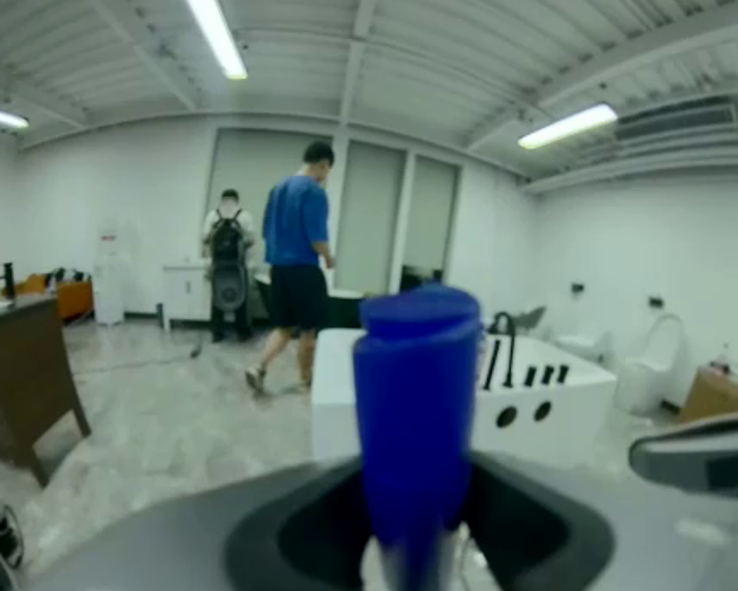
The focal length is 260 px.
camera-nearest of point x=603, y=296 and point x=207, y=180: Point x=603, y=296.
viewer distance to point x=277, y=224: 1.5 meters.
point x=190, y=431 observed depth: 1.2 meters.
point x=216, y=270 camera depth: 2.4 meters.
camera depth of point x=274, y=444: 1.2 meters.
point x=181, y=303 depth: 2.7 meters.
